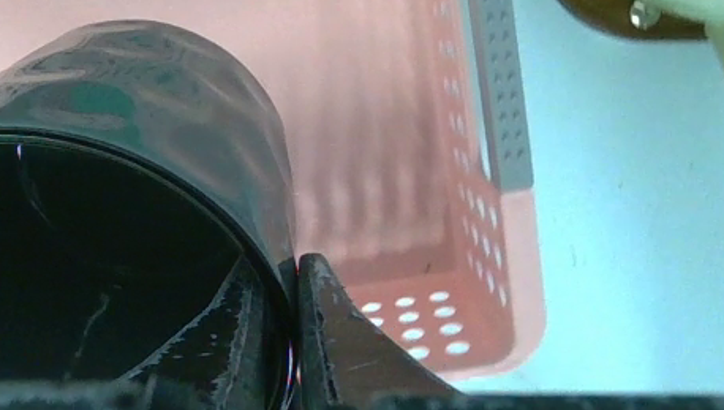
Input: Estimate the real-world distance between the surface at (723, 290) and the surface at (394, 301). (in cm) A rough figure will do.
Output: The distance is about 15 centimetres.
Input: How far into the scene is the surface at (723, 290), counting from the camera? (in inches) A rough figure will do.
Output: About 13 inches.
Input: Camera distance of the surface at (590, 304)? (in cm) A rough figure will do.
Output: Approximately 33 centimetres.
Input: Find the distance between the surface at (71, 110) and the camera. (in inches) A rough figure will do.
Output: Roughly 4 inches.
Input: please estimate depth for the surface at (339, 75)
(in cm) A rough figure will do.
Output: It's roughly 30 centimetres from the lens.
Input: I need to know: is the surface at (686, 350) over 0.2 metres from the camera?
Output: yes
